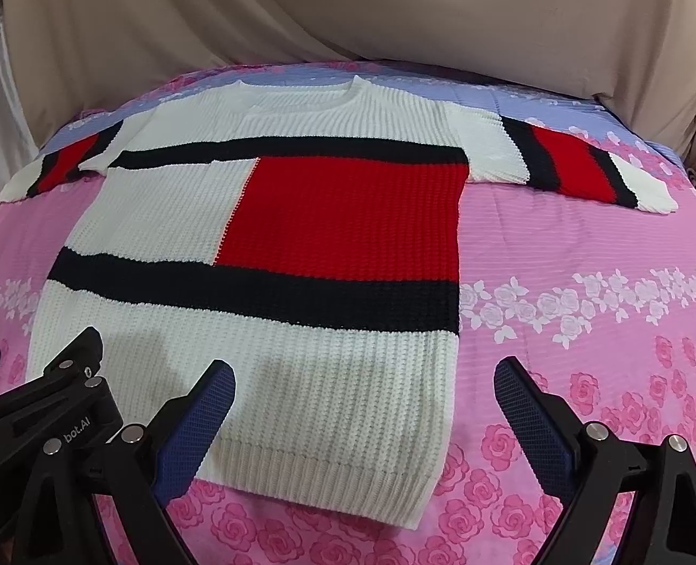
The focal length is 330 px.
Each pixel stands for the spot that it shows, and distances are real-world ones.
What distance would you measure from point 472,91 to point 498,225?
316 mm

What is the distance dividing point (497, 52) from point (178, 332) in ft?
2.076

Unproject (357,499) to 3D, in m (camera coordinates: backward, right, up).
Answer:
(-0.183, 0.004, -0.142)

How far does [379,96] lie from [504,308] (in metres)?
0.360

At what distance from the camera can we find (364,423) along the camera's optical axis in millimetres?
211

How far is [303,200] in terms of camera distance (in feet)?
1.057

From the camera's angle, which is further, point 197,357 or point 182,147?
point 182,147

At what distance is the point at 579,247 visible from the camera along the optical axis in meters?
0.301

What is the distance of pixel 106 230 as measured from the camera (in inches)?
11.96

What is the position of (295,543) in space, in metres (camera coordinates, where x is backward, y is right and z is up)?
(-0.170, -0.038, -0.177)

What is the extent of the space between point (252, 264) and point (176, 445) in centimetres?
22.2

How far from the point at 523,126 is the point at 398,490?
50.1cm

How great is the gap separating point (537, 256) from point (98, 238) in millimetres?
481

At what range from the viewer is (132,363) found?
0.229m

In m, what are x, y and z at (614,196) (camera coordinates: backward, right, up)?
(-0.338, 0.371, 0.117)

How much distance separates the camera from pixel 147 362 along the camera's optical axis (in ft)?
0.756

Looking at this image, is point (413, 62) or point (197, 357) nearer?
point (197, 357)

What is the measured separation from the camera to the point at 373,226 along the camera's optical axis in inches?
11.93

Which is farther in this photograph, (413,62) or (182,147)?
(413,62)

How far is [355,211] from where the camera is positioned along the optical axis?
1.033 ft

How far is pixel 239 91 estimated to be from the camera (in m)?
0.462

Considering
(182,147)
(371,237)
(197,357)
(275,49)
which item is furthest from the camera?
(275,49)

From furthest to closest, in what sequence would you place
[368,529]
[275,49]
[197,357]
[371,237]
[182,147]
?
[275,49], [182,147], [371,237], [197,357], [368,529]
